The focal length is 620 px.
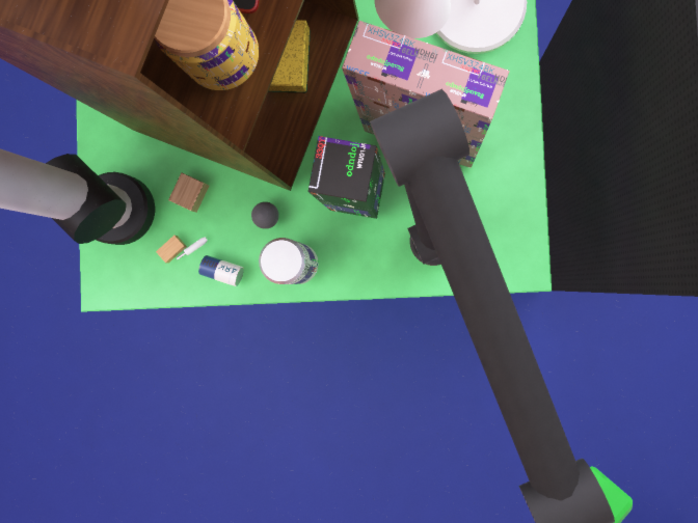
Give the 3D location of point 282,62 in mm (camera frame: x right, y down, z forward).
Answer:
(-103, -309, 972)

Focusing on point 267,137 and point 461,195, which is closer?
point 461,195

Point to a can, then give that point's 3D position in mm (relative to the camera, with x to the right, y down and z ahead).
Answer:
(288, 262), at (-85, 1, 878)

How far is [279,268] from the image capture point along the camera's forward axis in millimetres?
879

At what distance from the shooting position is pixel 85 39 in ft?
1.539

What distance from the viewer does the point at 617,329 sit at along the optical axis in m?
1.773

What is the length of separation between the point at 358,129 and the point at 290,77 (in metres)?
0.132

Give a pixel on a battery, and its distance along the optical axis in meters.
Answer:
[220,270], 0.980 meters

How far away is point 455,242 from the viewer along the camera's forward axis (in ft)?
1.585

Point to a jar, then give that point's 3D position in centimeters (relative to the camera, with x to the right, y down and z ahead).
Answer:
(209,42), at (-13.7, -21.6, 62.2)

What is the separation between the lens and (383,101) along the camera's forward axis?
2.552 ft

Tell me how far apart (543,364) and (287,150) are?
3.756 feet

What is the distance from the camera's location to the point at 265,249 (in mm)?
882

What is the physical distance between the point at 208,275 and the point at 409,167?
58.5 cm

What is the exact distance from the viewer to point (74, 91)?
2.528ft

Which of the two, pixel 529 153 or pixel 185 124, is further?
pixel 529 153

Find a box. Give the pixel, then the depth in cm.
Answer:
(418, 73), 69.6 cm

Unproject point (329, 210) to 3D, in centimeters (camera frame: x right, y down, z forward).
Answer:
(-3.0, -8.2, 99.1)

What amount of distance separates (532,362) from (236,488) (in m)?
1.583

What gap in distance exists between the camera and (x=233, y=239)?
3.326ft
